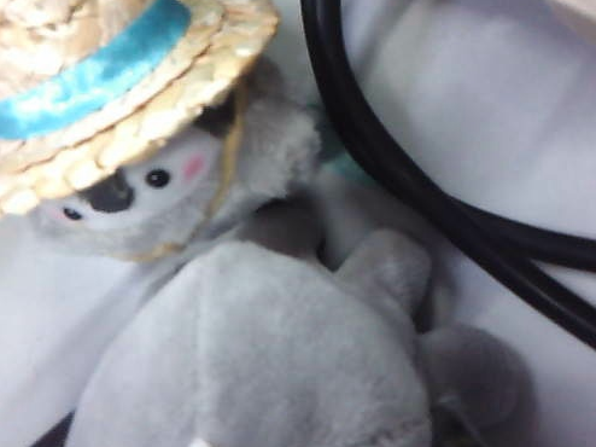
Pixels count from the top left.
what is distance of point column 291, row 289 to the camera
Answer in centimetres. It's roughly 8.3 centimetres from the lens.
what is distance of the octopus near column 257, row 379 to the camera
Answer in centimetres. It's roughly 7.7 centimetres from the lens.
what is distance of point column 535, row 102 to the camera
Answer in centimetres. It's roughly 12.9 centimetres from the lens.
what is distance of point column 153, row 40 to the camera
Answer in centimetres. It's roughly 9.4 centimetres from the lens.
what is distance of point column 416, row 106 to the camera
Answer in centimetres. It's roughly 13.7 centimetres from the lens.
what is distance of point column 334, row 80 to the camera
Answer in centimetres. It's roughly 12.6 centimetres from the lens.
